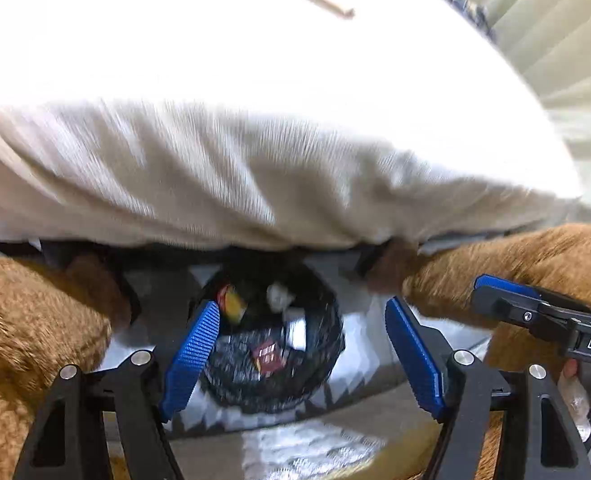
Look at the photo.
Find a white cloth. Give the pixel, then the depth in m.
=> column 235, row 122, 0.121 metres
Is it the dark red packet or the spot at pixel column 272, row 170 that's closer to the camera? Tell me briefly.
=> The spot at pixel column 272, row 170 is in front.
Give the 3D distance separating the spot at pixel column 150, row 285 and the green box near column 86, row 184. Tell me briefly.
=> I can't find the green box in this picture.
